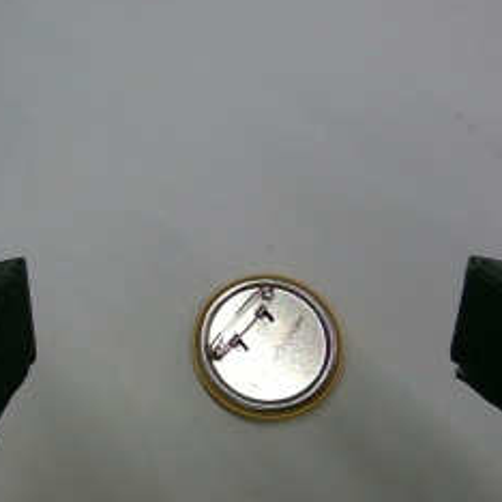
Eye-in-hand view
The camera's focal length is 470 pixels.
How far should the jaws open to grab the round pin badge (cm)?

roughly 4.2 centimeters

